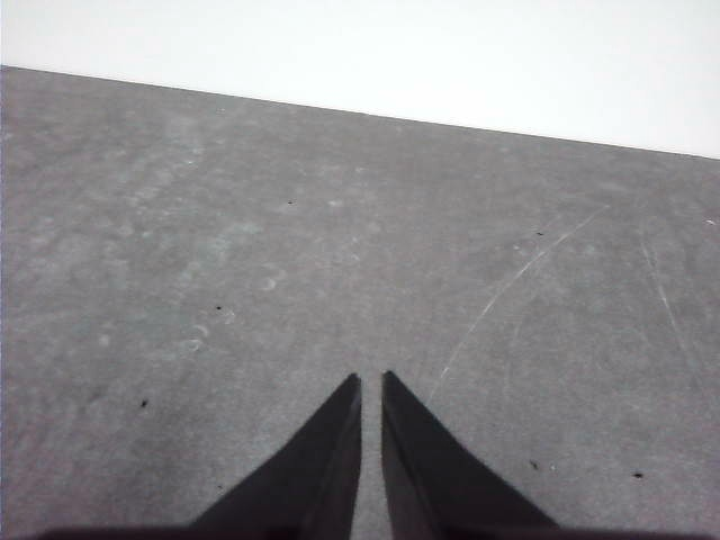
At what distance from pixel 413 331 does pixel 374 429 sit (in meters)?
0.084

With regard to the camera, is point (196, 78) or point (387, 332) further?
point (196, 78)

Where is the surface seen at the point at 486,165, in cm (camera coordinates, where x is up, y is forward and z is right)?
(12.0, 59.5, 13.8)

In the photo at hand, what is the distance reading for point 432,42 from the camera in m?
0.645

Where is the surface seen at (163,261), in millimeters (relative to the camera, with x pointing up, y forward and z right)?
(5, 361, -146)

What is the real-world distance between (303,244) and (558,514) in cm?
25.5

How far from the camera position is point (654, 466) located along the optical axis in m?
0.265

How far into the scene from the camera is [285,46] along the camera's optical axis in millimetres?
655

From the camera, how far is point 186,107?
633mm

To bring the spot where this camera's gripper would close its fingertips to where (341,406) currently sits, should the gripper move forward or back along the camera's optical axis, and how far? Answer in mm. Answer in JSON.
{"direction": "back", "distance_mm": 21}

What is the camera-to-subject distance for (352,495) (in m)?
0.105

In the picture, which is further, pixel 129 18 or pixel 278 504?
pixel 129 18

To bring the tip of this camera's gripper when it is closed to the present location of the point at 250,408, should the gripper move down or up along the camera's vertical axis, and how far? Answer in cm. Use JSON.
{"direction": "down", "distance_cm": 4.3}

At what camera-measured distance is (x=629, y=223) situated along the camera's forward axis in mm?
511

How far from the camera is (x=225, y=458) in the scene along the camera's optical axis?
238mm

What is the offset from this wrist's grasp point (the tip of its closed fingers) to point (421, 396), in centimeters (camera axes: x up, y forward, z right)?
(-4.2, 16.2, 2.8)

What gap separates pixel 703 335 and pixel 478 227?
0.190 m

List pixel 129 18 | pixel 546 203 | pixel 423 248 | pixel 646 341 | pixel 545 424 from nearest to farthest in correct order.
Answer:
pixel 545 424
pixel 646 341
pixel 423 248
pixel 546 203
pixel 129 18

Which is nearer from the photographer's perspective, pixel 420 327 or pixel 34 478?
pixel 34 478

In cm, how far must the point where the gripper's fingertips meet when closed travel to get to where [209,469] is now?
14.6

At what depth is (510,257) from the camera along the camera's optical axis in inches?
16.77

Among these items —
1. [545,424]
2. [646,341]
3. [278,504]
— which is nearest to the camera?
[278,504]

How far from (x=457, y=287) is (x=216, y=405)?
0.638ft

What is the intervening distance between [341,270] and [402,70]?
393 millimetres

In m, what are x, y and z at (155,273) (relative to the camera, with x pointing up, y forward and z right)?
(-0.004, 0.347, -0.145)

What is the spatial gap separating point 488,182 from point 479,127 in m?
0.182

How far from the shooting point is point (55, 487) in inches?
8.50
